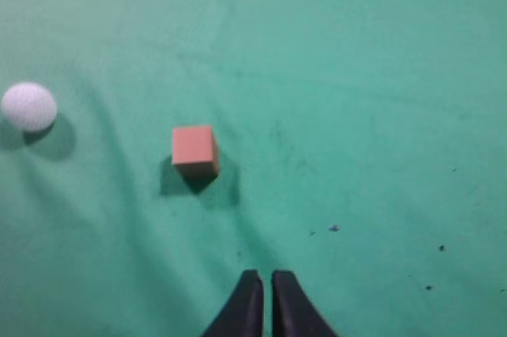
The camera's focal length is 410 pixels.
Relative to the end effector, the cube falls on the left.
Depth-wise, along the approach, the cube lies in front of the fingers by 19.4 cm.
